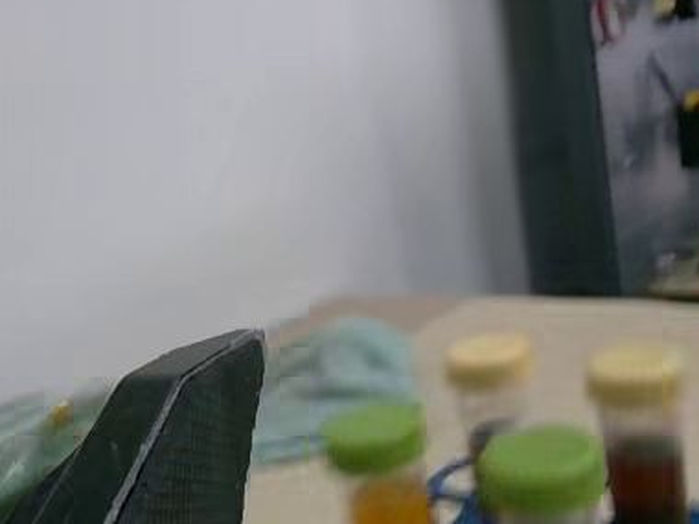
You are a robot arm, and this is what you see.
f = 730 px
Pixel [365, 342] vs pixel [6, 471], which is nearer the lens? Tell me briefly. Of pixel [365, 342] and pixel [6, 471], the lower depth value goes to pixel [6, 471].
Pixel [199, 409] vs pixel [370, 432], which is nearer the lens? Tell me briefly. Of pixel [199, 409] and pixel [370, 432], the lower depth value goes to pixel [199, 409].
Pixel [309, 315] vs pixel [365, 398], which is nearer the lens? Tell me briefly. Of pixel [309, 315] and pixel [365, 398], the lower depth value goes to pixel [365, 398].
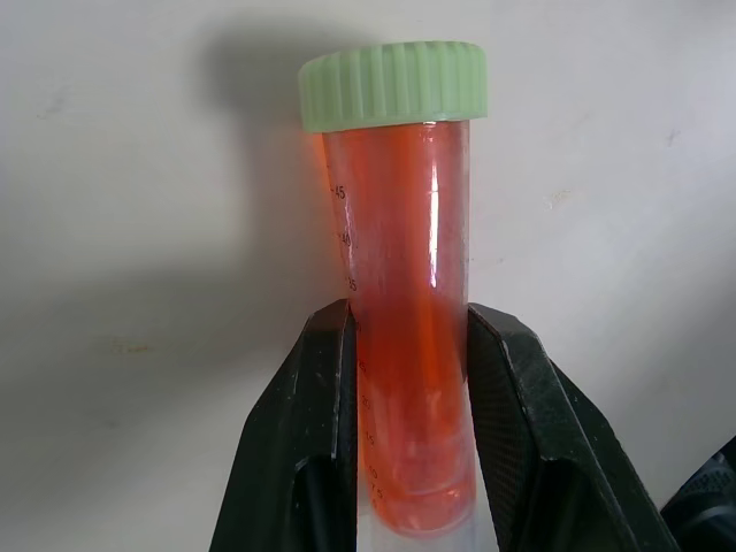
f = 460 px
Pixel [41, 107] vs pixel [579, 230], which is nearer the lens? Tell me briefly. Of pixel [41, 107] and pixel [579, 230], the lower depth value goes to pixel [41, 107].
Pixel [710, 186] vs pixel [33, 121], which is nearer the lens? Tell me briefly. Of pixel [710, 186] and pixel [33, 121], the lower depth value goes to pixel [33, 121].
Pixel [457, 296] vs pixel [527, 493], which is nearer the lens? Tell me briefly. Of pixel [457, 296] and pixel [527, 493], the lower depth value goes to pixel [527, 493].
